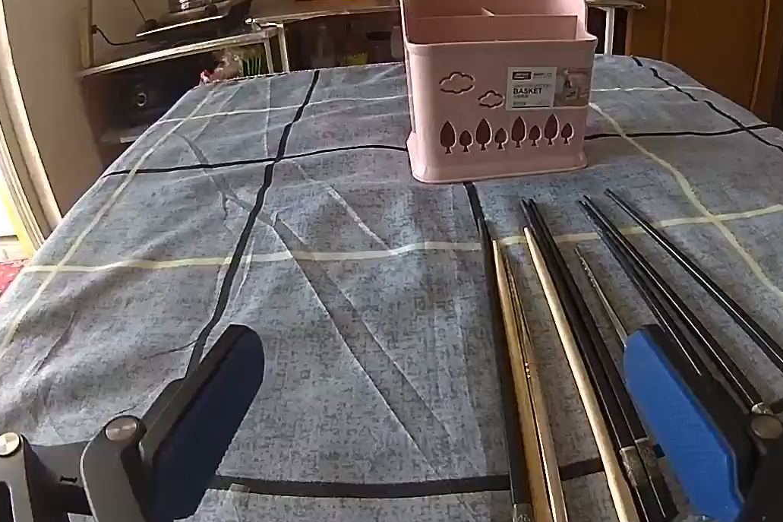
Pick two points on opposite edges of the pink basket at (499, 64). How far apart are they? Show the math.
Actual size ≈ 14.2 cm
Opposite edges: (408, 88), (590, 79)
Apparent size = √((590 − 408)² + (88 − 79)²) = 182 px
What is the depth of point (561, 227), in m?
0.308
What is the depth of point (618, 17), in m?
1.445
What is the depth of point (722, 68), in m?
1.545
